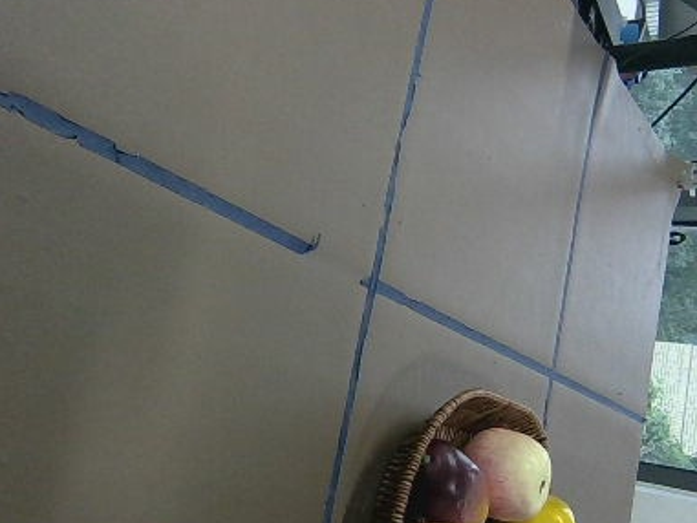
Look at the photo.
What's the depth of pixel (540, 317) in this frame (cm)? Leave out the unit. 94.1
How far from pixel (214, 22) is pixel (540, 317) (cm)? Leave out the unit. 56.2
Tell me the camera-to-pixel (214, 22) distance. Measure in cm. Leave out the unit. 50.1
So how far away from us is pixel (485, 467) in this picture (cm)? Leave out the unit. 73.6
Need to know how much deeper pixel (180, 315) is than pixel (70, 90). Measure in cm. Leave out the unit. 6.9
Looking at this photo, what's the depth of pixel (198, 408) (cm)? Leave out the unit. 50.2
